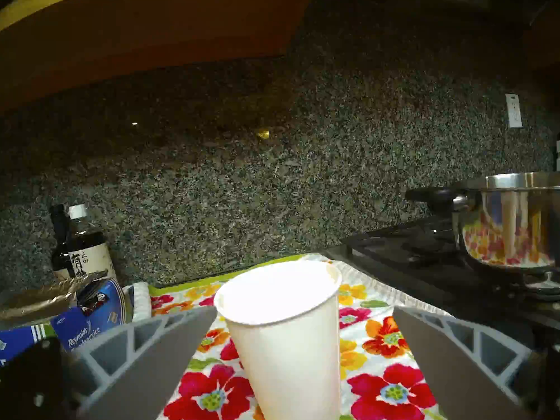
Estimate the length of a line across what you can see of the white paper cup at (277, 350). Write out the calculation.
Real size ≈ 6.3 cm
Edges: (237, 350), (339, 351)
Apparent size = √((339 - 237)² + (351 - 350)²) = 102 px
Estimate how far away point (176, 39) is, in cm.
42.7
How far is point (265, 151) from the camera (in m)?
0.593
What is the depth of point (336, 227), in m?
0.671
